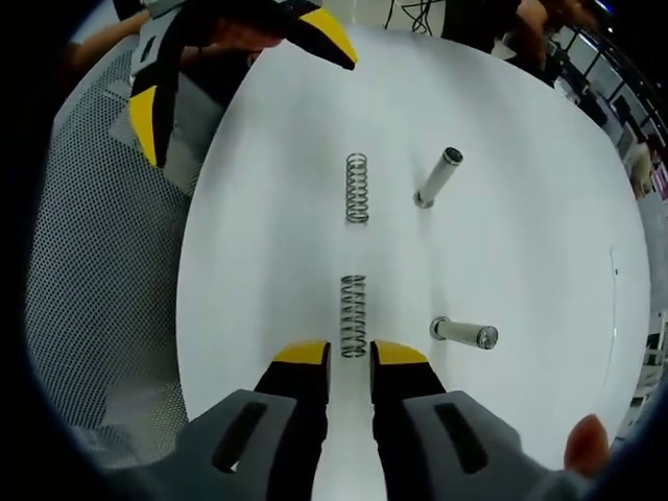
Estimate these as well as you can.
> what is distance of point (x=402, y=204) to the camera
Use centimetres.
approximately 15.4 cm
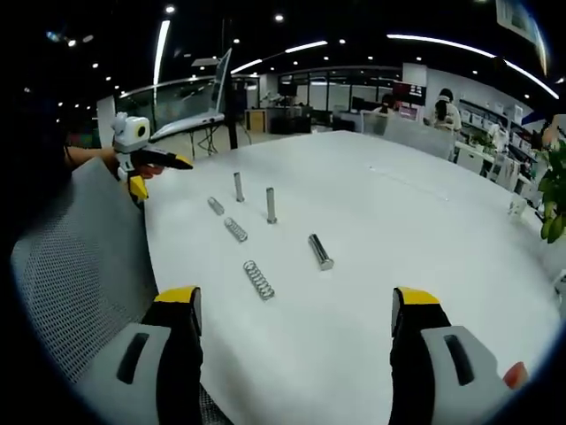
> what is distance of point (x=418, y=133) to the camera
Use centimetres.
approximately 86.9 cm
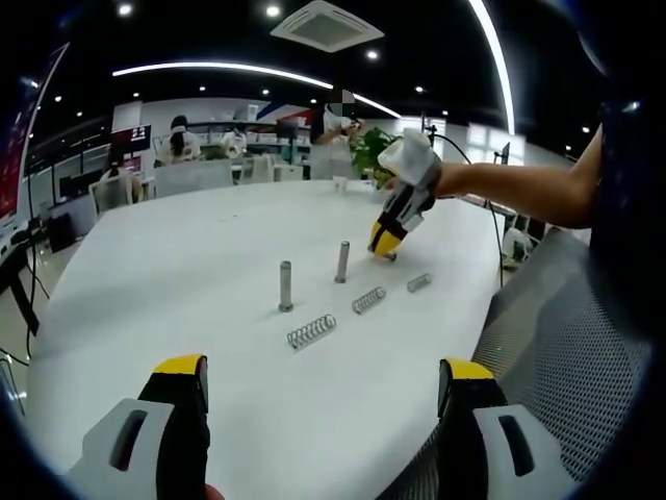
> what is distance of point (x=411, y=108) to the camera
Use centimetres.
approximately 402.5 cm
